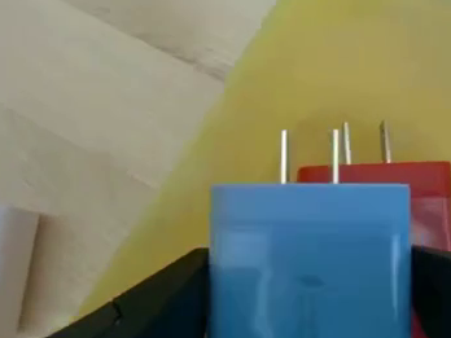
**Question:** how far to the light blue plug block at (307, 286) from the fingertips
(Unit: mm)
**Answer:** roughly 20 mm

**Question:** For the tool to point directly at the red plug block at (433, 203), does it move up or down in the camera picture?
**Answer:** up

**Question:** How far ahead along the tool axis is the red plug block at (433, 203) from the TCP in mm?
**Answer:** roughly 11 mm

